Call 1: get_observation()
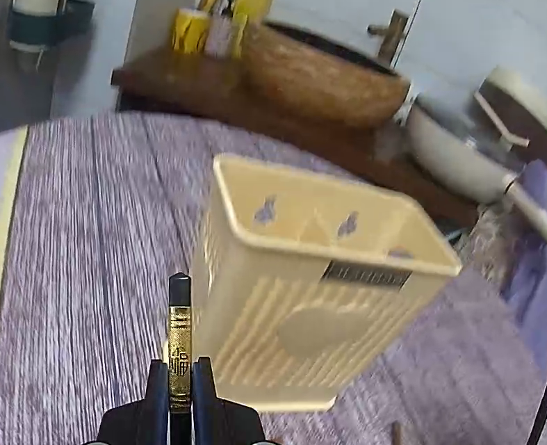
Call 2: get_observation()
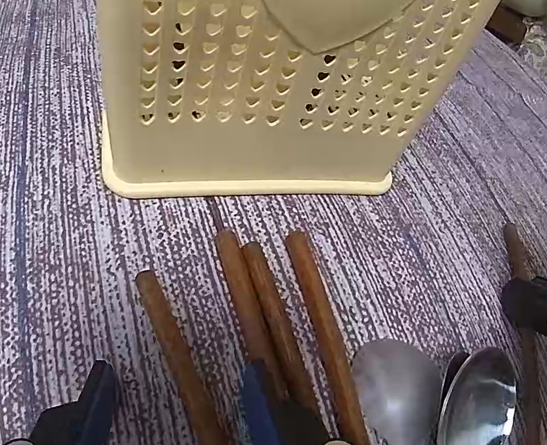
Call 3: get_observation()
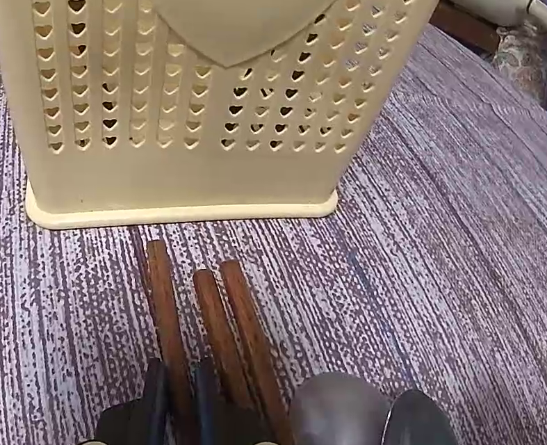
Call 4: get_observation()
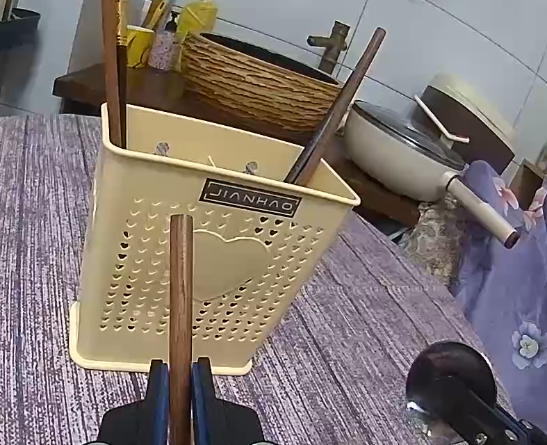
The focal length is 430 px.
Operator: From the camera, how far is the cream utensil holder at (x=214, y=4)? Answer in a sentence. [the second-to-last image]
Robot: The cream utensil holder at (x=214, y=4) sits about 0.100 metres away.
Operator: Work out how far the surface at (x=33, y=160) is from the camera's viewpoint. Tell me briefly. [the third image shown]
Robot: Close to 0.125 metres.
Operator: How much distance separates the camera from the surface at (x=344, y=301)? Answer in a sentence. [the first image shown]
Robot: The camera is 0.221 metres from the surface at (x=344, y=301).
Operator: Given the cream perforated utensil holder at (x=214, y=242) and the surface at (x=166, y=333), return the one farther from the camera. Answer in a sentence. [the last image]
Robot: The farther one is the surface at (x=166, y=333).
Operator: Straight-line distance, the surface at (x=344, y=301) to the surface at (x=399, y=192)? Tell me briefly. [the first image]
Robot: Just about 0.644 metres.
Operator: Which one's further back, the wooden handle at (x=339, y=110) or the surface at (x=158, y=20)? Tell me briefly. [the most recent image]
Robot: Looks like the surface at (x=158, y=20).
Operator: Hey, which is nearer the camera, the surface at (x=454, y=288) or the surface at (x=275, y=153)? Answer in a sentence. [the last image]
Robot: It looks like the surface at (x=275, y=153) is nearer.
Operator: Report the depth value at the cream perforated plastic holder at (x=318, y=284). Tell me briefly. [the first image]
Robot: 0.206 metres.
